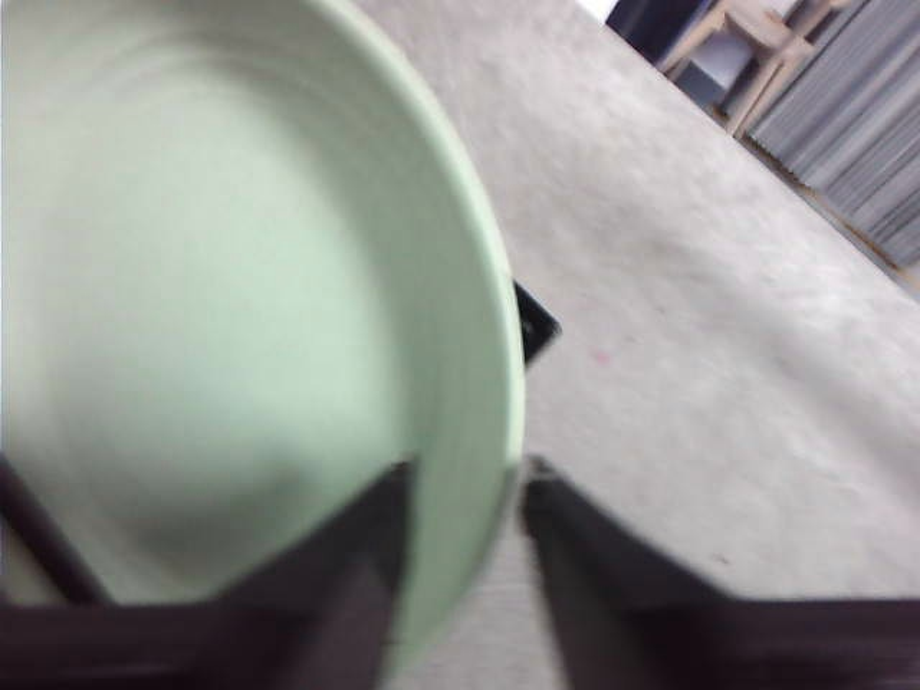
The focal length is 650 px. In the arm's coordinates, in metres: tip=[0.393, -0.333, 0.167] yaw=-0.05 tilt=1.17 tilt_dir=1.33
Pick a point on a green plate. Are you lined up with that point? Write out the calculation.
Green plate: at (260, 298)
Where the gripper would land if it went straight down: (458, 493)
Offset right in the picture ≈ -0.051 m
Offset up in the picture ≈ 0.076 m
Picture right, in the arm's axes = (cos(yaw), sin(yaw)) = (cos(-0.05), sin(-0.05)) = (0.999, -0.050)
Picture up, in the arm's axes = (-sin(yaw), cos(yaw)) = (0.050, 0.999)
Move = offset right × picture right + offset up × picture up = -0.051 × (0.999, -0.050) + 0.076 × (0.050, 0.999) = (-0.047, 0.078) m
Goal = tip + move = (0.393, -0.333) + (-0.047, 0.078) = (0.346, -0.255) m
Length of the move = √((-0.047)² + 0.078²) = 0.091 m
Lined up (within 0.02 m)? 0.091 ≥ 0.02, so no
